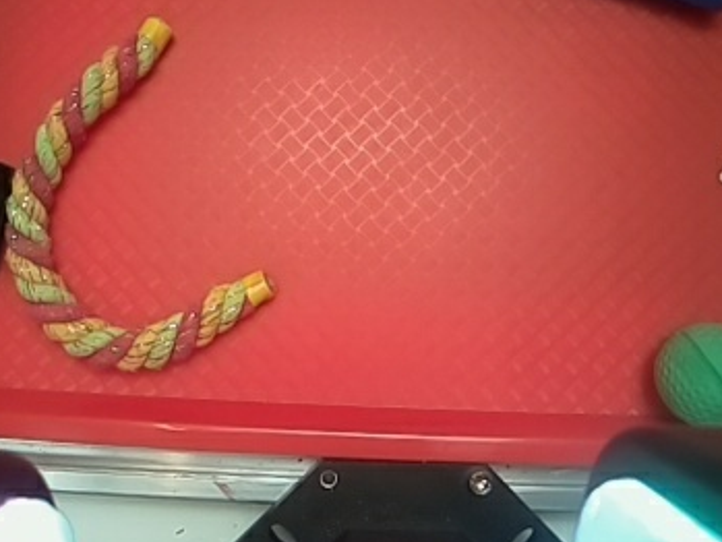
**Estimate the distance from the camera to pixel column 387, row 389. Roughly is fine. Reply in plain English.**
Pixel column 387, row 389 appears at a camera distance of 29 cm.

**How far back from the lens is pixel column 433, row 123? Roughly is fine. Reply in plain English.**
The depth at pixel column 433, row 123 is 30 cm.

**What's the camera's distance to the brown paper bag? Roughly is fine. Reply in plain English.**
I don't see the brown paper bag anywhere in the frame.

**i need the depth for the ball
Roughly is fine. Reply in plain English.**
The camera is separated from the ball by 27 cm.

